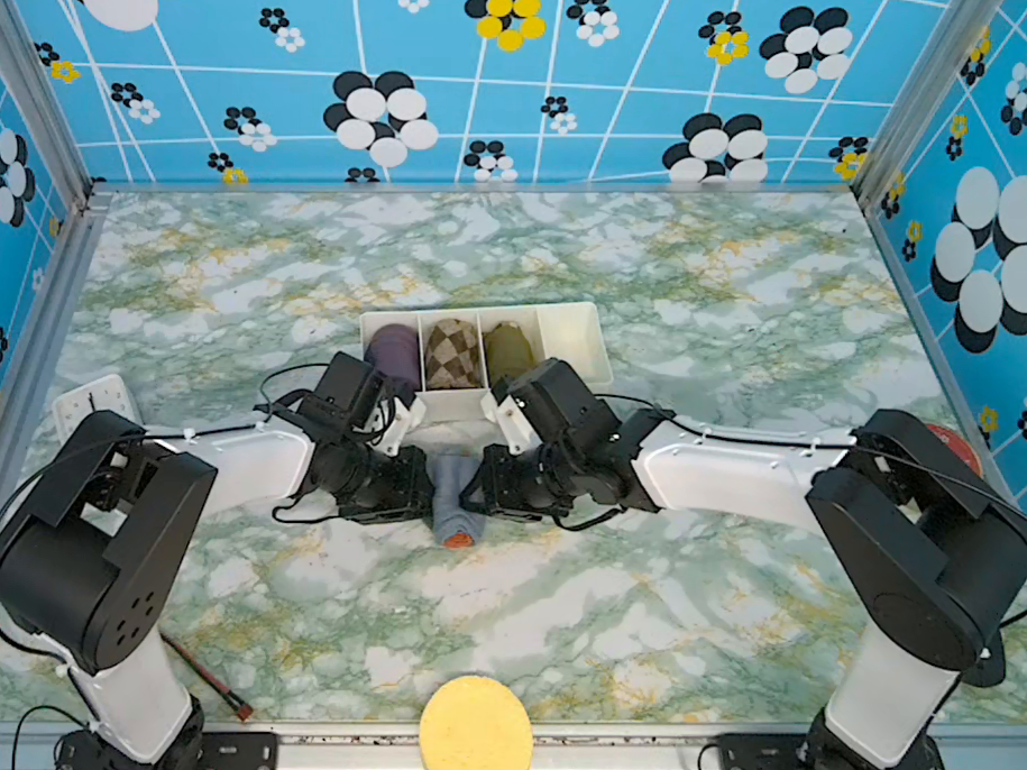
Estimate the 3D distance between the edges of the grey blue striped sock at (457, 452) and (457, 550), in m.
0.101
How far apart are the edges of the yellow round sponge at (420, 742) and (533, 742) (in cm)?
10.2
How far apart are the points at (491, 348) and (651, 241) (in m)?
0.325
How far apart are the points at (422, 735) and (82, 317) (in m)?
0.665
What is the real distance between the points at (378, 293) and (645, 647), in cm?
52.4
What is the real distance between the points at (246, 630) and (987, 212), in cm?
97.9
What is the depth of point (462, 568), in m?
0.880
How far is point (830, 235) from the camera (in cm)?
116.4
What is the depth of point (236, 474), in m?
0.587
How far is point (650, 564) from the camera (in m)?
0.880
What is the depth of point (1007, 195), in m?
0.992
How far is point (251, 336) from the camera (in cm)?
106.4
